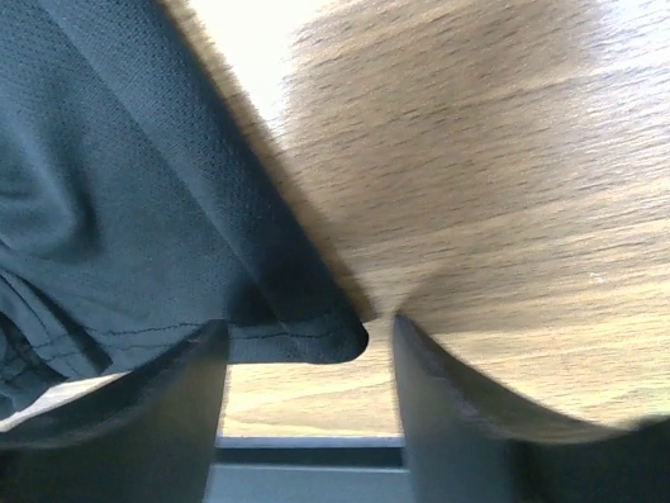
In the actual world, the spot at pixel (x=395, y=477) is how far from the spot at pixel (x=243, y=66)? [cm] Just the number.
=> 18.4
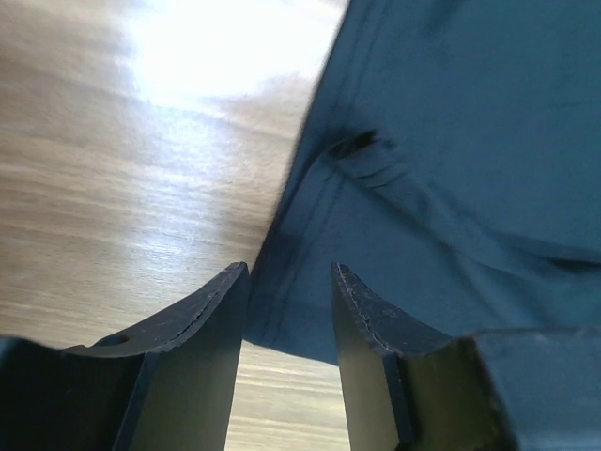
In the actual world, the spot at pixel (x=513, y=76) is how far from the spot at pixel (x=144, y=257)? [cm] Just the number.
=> 19.3
